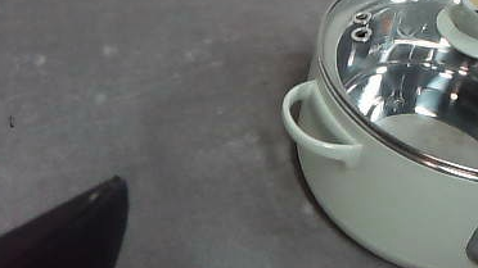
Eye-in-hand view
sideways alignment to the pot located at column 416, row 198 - 6 cm right.
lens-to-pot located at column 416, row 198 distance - 39 cm.
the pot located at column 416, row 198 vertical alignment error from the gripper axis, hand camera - 14 cm down.
